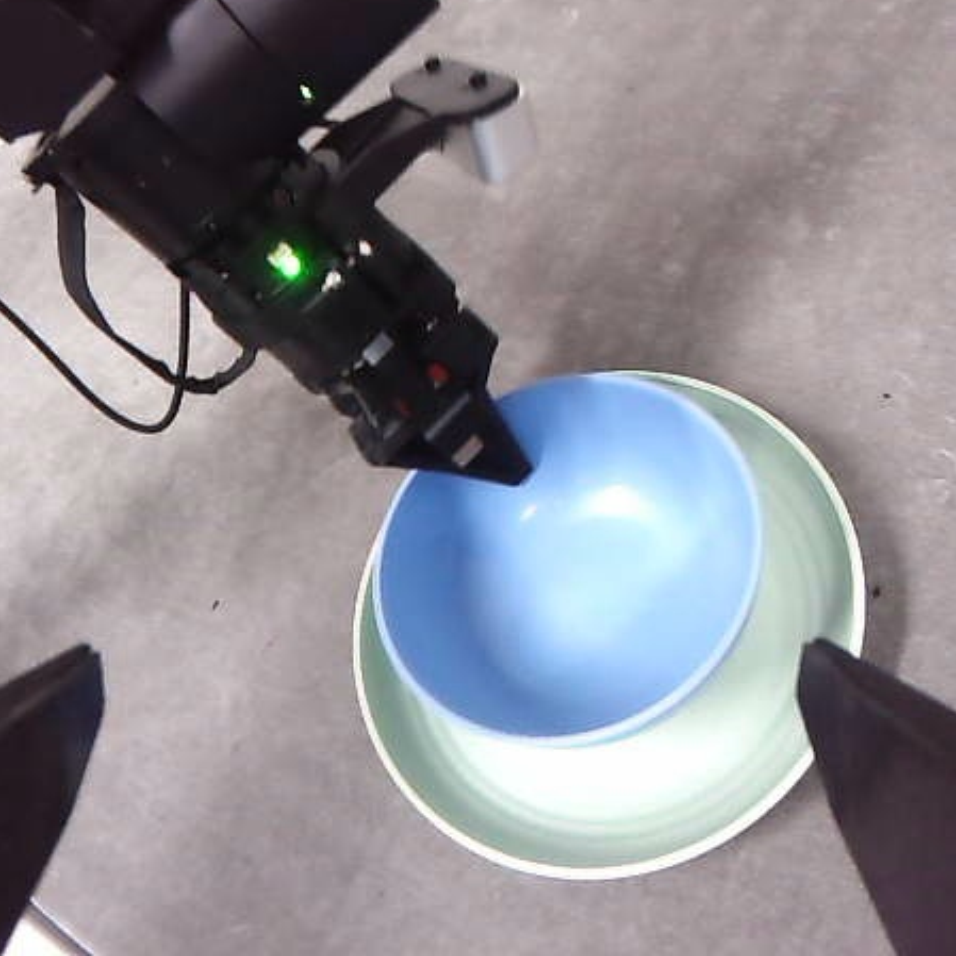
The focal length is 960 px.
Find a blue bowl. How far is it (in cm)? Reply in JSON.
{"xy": [575, 552], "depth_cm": 37.4}
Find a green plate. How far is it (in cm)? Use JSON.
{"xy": [648, 825], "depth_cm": 33.8}
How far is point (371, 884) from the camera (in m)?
0.370
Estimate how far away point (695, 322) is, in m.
0.432
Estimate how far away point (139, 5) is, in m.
0.243
